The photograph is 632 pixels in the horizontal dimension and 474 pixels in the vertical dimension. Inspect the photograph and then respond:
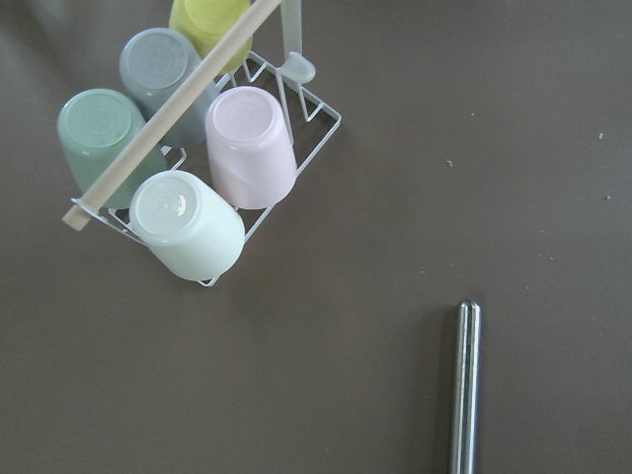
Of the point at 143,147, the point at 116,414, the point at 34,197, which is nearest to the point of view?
the point at 143,147

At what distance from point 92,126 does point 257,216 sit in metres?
0.193

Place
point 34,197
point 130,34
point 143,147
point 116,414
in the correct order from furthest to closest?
point 130,34 > point 34,197 > point 116,414 > point 143,147

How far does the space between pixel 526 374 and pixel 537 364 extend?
0.016 meters

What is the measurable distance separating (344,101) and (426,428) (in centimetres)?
35.3

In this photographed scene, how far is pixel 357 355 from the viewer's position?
46.1 cm

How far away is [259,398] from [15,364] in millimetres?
243

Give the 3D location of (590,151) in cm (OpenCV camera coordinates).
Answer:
(30.3, -9.8, 50.8)

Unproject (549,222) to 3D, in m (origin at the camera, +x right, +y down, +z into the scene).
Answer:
(0.249, -0.018, 0.491)

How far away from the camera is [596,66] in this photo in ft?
1.736

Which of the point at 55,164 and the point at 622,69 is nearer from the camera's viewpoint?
the point at 55,164

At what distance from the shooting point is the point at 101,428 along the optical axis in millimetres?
443

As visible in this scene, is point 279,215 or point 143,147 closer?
point 143,147

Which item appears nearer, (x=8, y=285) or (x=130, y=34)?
(x=8, y=285)

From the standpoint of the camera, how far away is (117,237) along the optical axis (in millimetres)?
478

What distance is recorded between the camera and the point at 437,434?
17.61 inches

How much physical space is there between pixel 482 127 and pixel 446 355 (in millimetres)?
252

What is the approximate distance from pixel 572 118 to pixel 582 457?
0.357 metres

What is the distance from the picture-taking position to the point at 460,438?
1.376ft

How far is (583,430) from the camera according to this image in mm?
450

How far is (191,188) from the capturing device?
314 mm

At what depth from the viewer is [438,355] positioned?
46.3cm

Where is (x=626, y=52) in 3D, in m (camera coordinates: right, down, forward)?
(0.363, -0.219, 0.534)
